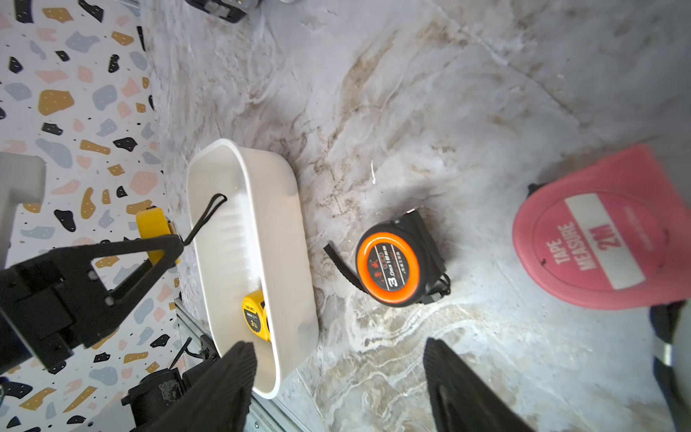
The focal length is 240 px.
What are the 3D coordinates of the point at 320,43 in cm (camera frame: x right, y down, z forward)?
(-1.8, -14.4, 21.9)

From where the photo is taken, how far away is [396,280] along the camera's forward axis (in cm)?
15.8

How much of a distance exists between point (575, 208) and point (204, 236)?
355mm

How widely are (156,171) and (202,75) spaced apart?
38.6 centimetres

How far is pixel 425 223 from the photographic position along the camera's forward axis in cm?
17.6

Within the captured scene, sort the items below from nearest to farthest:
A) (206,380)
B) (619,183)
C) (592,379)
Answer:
(206,380), (619,183), (592,379)

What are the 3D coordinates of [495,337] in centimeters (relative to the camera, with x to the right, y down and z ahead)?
(10.0, 7.4, 15.6)

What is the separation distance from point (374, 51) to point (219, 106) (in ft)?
0.886

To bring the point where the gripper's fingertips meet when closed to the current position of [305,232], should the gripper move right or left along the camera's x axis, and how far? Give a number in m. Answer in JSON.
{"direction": "left", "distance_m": 0.038}

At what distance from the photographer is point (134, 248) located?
19.8 cm

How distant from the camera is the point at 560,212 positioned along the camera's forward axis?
112 millimetres

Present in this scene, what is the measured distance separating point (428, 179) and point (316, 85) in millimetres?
136

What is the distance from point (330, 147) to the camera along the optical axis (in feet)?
0.741

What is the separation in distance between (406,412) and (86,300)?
262mm

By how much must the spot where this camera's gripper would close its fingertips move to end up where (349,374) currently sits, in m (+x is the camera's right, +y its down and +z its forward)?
(0.009, 0.105, 0.157)

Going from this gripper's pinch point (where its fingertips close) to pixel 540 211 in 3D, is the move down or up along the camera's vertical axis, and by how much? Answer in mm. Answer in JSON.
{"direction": "up", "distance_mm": 52}

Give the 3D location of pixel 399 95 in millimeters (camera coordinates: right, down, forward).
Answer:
(43, -81, 177)

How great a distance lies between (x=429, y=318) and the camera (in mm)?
185

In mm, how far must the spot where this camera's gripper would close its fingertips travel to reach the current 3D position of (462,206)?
116

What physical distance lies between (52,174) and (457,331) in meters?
0.787

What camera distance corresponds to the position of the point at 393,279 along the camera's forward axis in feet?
0.522

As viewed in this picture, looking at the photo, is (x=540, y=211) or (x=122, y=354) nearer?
(x=540, y=211)

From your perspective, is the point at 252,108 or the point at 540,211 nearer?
the point at 540,211

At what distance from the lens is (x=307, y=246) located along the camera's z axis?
10.53 inches

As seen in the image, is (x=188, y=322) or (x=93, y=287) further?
(x=188, y=322)

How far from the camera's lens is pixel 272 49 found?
0.862ft

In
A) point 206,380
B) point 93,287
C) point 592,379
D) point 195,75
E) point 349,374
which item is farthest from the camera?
point 195,75
